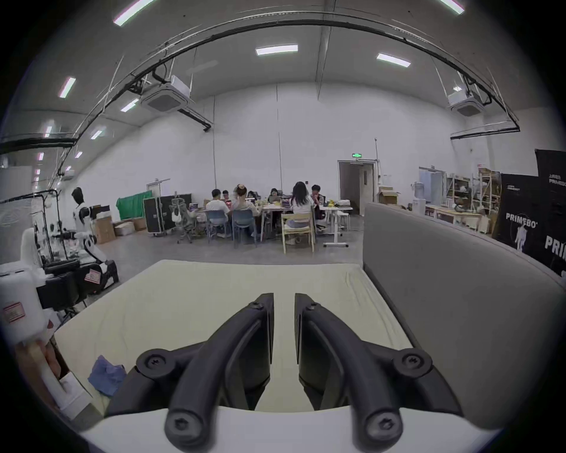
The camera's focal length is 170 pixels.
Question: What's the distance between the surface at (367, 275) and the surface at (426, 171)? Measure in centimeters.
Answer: 735.6 centimeters.

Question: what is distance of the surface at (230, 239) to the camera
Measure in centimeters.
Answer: 405.2 centimeters.

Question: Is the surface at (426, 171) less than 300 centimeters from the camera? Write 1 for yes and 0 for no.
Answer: 0

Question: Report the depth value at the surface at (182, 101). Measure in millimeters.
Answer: 2529 millimeters.

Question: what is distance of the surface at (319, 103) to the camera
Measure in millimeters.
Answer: 5073 millimeters.

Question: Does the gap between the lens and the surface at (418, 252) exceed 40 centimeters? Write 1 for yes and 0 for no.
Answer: 1

